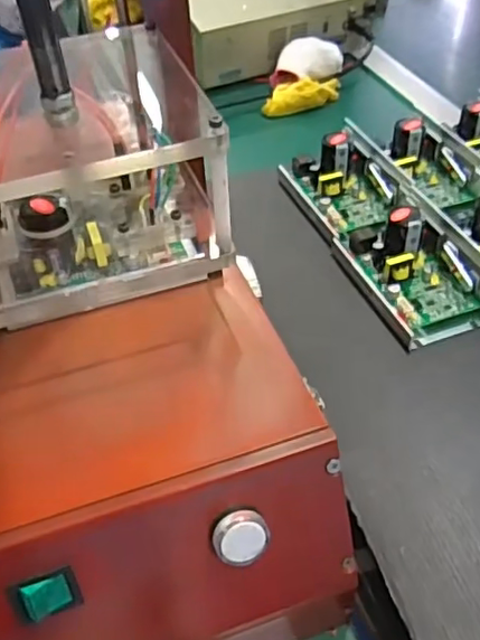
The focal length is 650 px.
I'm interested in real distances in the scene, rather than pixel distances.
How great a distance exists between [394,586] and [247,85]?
81.2cm

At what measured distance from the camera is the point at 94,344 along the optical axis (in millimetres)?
396

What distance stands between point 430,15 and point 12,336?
1.469m

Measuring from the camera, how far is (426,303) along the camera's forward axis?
19.98 inches

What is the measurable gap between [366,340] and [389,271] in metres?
0.059

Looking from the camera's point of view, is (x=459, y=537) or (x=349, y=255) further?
(x=349, y=255)

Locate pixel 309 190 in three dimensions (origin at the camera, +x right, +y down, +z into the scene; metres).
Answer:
(0.066, -0.122, 0.623)

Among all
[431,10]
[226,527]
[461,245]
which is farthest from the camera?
[431,10]

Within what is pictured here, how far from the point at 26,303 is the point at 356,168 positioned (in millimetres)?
364

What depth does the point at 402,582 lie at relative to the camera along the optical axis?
367mm

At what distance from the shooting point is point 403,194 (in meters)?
0.583

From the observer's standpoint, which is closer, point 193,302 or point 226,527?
point 226,527

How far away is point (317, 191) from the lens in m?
0.613

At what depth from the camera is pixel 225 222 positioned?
1.202ft

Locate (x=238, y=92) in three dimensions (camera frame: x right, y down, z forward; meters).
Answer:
(-0.002, -0.340, 0.988)

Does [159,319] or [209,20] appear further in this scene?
[209,20]

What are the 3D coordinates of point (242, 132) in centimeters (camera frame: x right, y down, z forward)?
(0.3, -26.3, 92.4)

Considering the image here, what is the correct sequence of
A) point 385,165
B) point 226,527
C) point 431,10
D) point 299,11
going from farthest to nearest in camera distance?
point 431,10, point 299,11, point 385,165, point 226,527

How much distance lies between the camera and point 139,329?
1.318 ft

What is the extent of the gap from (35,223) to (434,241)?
0.318 metres

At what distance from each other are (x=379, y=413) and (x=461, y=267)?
136 millimetres

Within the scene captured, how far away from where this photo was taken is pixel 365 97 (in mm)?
954

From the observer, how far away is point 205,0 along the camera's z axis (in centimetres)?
95.4
